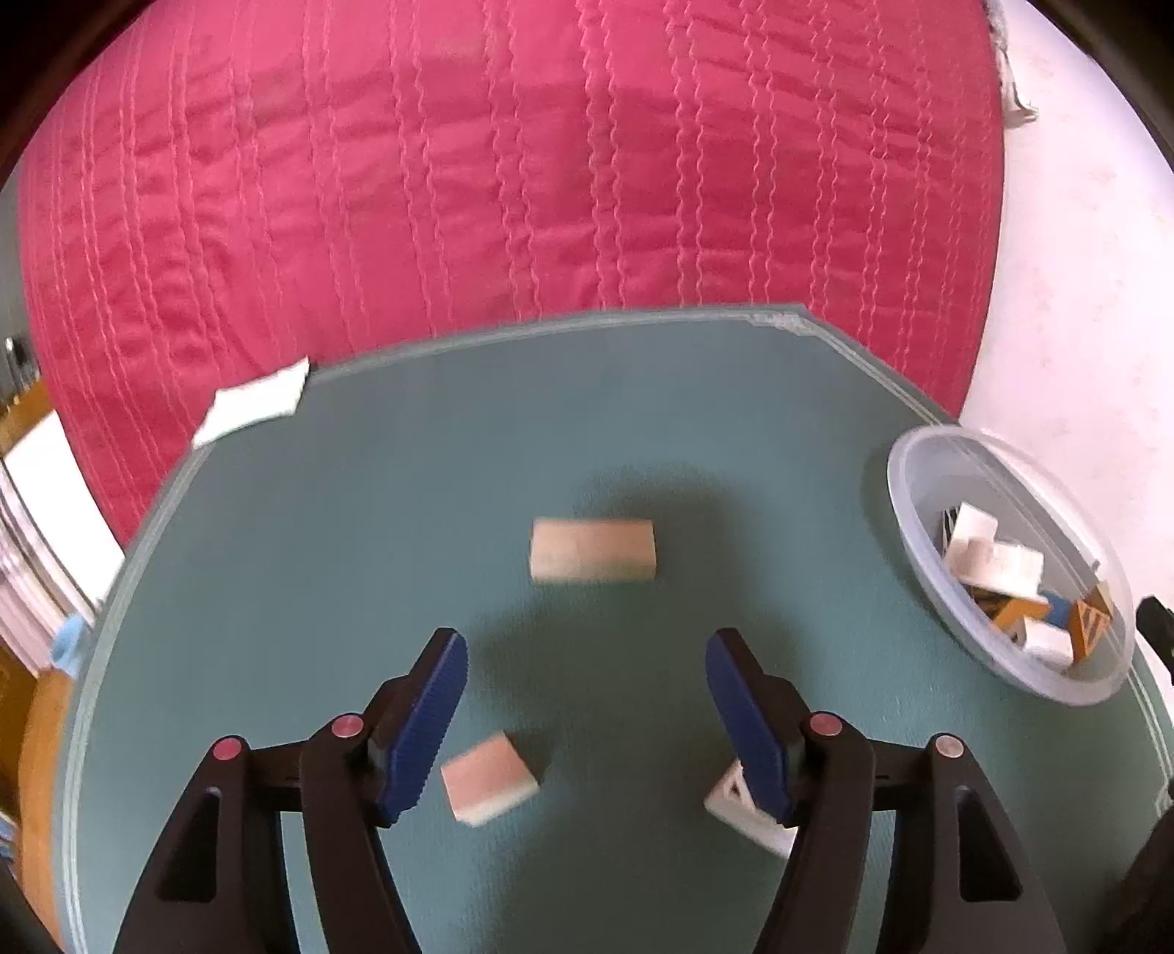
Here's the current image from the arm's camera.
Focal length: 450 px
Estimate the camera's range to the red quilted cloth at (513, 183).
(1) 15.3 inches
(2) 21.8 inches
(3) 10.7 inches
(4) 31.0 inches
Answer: (1)
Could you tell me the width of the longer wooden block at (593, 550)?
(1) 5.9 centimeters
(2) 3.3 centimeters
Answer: (2)
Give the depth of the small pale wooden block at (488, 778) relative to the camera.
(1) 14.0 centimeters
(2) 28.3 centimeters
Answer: (1)
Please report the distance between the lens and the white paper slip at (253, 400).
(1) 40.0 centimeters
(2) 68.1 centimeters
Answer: (1)
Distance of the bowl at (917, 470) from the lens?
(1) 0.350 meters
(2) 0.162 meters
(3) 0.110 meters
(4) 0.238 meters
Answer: (4)
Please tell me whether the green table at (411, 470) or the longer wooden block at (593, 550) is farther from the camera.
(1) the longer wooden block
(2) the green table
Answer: (2)
